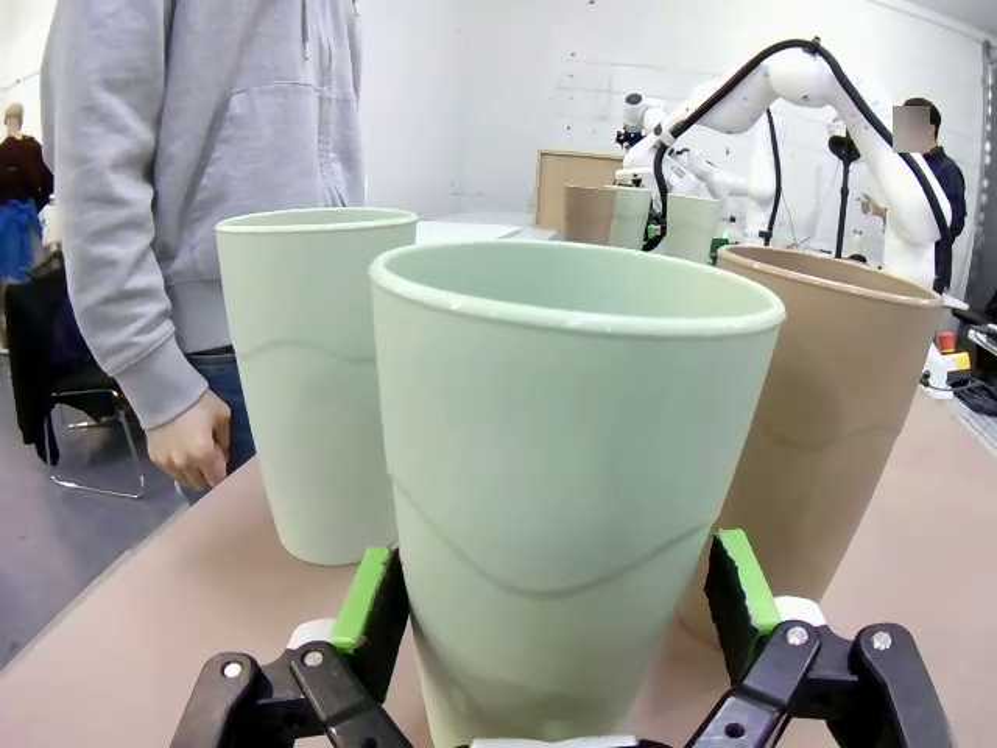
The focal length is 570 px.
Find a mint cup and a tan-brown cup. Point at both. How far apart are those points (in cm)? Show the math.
Mint cup: at (572, 385), depth ~ 7.0 cm
Tan-brown cup: at (857, 334), depth ~ 14.0 cm
Gap across the image ~ 9.5 cm
Depth gap = 14.0 - 7.0 = 7.0 cm
Total distance = sqrt(gap across the image**2 + depth gap**2) = sqrt(9.5**2 + 7.0**2) = 11.8 cm
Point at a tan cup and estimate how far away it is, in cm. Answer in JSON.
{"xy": [608, 217], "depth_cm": 86.7}
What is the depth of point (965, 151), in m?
3.007
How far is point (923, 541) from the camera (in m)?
0.272
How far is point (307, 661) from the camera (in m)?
0.087
